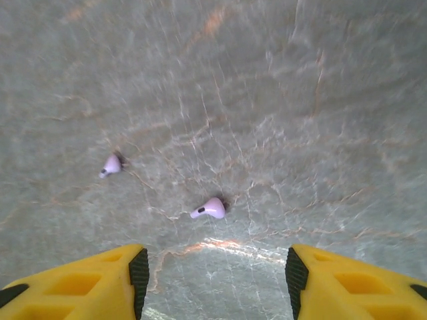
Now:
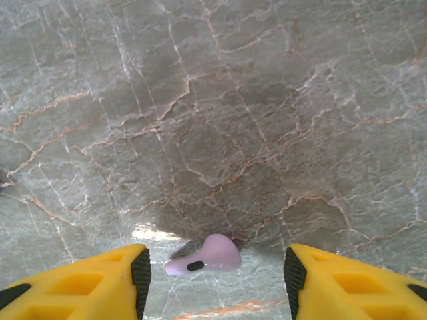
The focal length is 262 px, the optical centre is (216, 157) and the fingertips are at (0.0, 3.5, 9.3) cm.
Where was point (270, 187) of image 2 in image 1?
[243, 176]
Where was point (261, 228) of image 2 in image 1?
[238, 198]
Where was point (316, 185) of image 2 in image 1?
[265, 176]
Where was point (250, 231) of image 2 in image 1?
[233, 199]
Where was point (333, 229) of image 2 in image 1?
[273, 201]
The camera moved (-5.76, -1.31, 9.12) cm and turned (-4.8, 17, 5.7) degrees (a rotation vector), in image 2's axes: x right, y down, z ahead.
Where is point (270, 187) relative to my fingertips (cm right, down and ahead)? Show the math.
Same point in image 1: (243, 176)
Lens distortion: small
With the camera's turn undone = (243, 176) rotated by (4.8, -17, -5.7) degrees = (165, 155)
Shift in x = 165 - 270 = -105 px
Pixels from centre = 165 - 216 = -51 px
Depth = (focal length · move right - pixels from centre · move ahead) / shift = (262 · (-5.76) - (-51) · 9.12) / (-105) = (-1509.12 - (-465.12)) / (-105) = -1044 / (-105) = 9.9 cm
Right of the camera = (x - centre x) · depth / focal length = (270 - 216) · 9.9 / 262 = 2.0 cm
Down from the camera = (y - centre y) · depth / focal length = (187 - 157) · 9.9 / 262 = 1.1 cm
From the fingertips = (right, down, depth) - fingertips = (2.0, 1.1, 9.9) - (0.0, 3.5, 9.3) = (2.0, -2.4, 0.6) cm
Would closing now pinch that exact spot? no
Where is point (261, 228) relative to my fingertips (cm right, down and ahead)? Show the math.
Same point in image 1: (238, 198)
Lens distortion: small
With the camera's turn undone = (238, 198) rotated by (4.8, -17, -5.7) degrees = (163, 178)
Shift in x = 163 - 261 = -98 px
Pixels from centre = 163 - 216 = -53 px
Depth = (focal length · move right - pixels from centre · move ahead) / shift = (262 · (-5.76) - (-53) · 9.12) / (-98) = (-1509.12 - (-483.36)) / (-98) = -1025.76 / (-98) = 10.5 cm
Right of the camera = (x - centre x) · depth / focal length = (261 - 216) · 10.5 / 262 = 1.8 cm
Down from the camera = (y - centre y) · depth / focal length = (228 - 157) · 10.5 / 262 = 2.8 cm
From the fingertips = (right, down, depth) - fingertips = (1.8, 2.8, 10.5) - (0.0, 3.5, 9.3) = (1.8, -0.7, 1.2) cm
Would closing now pinch that exact spot? maybe
